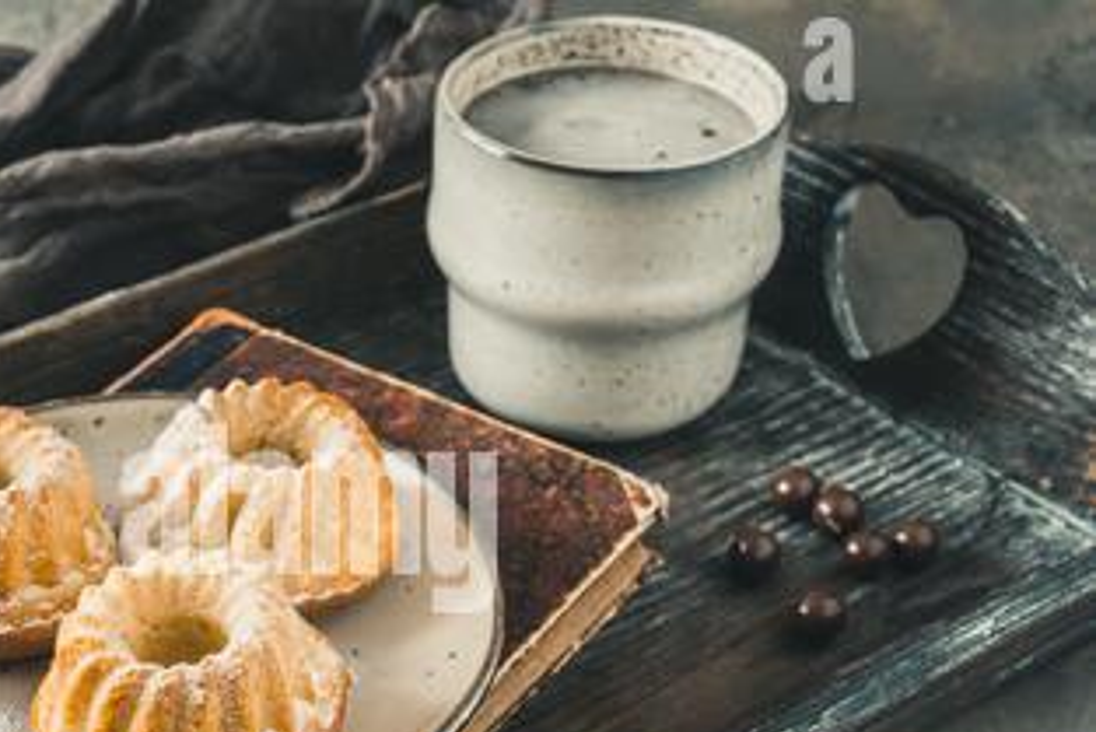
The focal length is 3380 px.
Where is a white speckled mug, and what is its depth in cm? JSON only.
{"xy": [604, 222], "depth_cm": 86.2}
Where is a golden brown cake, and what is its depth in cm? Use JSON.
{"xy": [187, 698], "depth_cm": 74.3}
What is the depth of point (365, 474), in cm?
81.0
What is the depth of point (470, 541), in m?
0.813
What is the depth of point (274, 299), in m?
0.944
